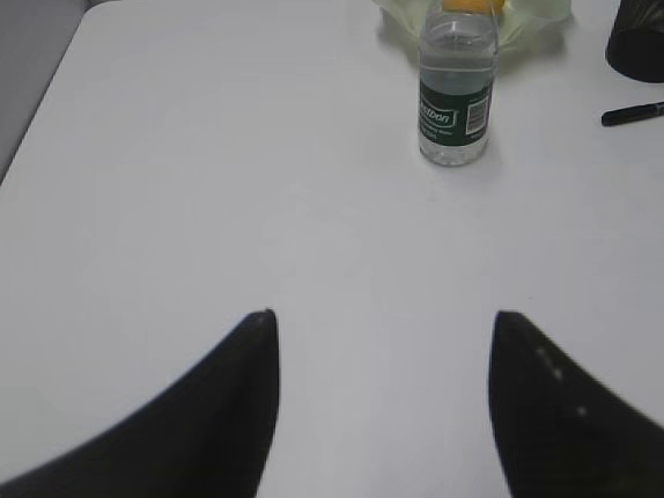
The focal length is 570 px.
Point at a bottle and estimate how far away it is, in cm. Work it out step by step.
Position in the image: (458, 43)
Edge pixels: (420, 53), (496, 54)
Size in the image = √((496 − 420)² + (54 − 53)²) = 76 px
True size ≈ 5.4 cm
Distance from the camera = focal length × true size / size in the image = 570 × 5.4 / 76 = 40.5 cm
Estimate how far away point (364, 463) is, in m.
0.324
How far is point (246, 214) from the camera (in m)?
0.450
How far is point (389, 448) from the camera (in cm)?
32.9
